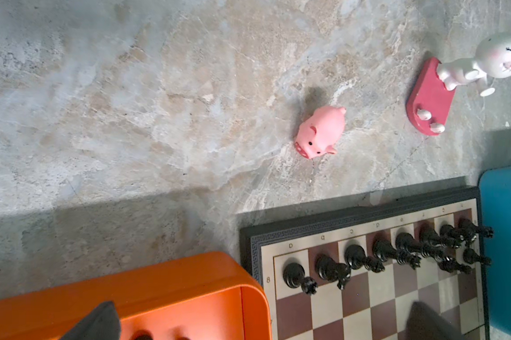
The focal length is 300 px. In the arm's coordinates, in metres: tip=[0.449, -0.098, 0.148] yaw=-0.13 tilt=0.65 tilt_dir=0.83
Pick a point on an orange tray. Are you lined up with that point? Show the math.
Orange tray: at (74, 290)
Going straight down, the gripper lands at: (184, 229)
Error right in the image: about -0.067 m
Error up in the image: about -0.026 m
Image right, in the arm's axes = (cos(yaw), sin(yaw)) = (cos(-0.13), sin(-0.13)) = (0.992, -0.130)
Image up, in the arm's axes = (-sin(yaw), cos(yaw)) = (0.130, 0.992)
Move = error right * image right + error up * image up = -0.067 * (0.992, -0.130) + (-0.026) * (0.130, 0.992) = (-0.070, -0.017) m
Goal = tip + move = (0.449, -0.098) + (-0.070, -0.017) = (0.379, -0.115) m
Distance to move = sqrt((-0.070)^2 + (-0.017)^2) = 0.072 m
Lined up (within 0.02 m)? 0.072 >= 0.02, so no
